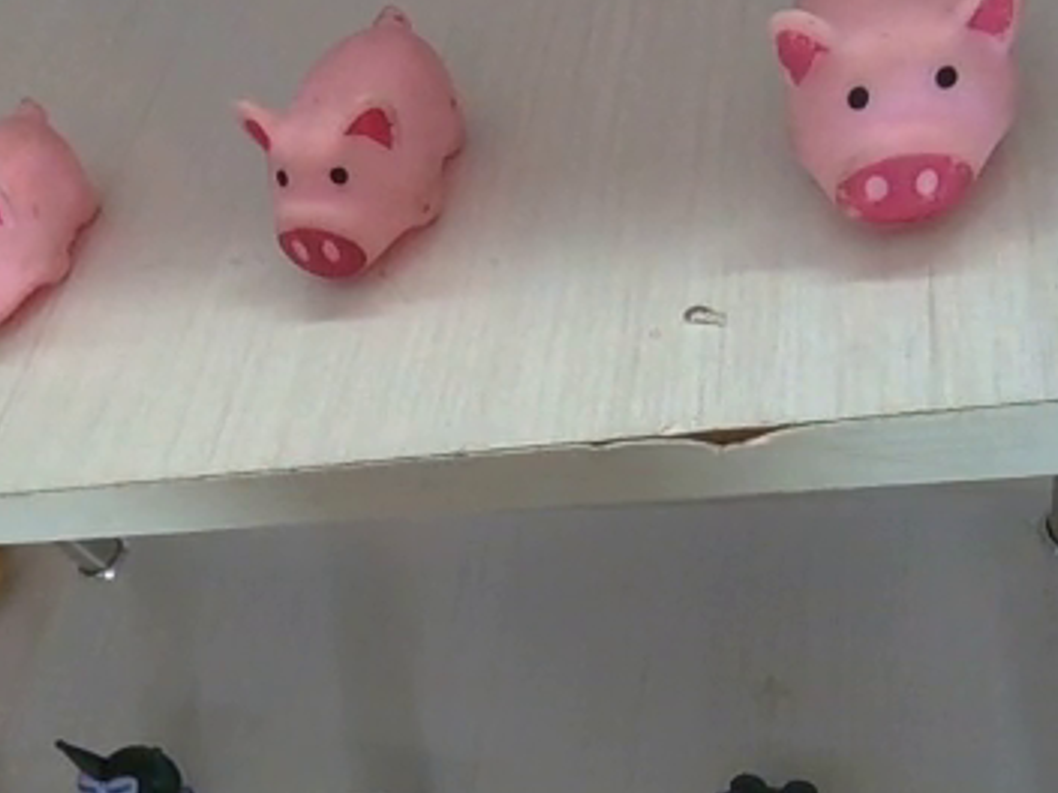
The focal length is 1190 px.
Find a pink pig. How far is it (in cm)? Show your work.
Position in the image: (894, 40)
Endpoints: (798, 0), (1001, 135)
Size in pixels = √((1001 − 798)² + (135 − 0)²) = 244 px
True size ≈ 3.5 cm
Distance = focal length × true size ÷ size in pixels = 1190 × 3.5 ÷ 244 = 17.1 cm
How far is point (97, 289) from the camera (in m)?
0.248
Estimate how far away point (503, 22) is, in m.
0.245
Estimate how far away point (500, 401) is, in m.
0.186
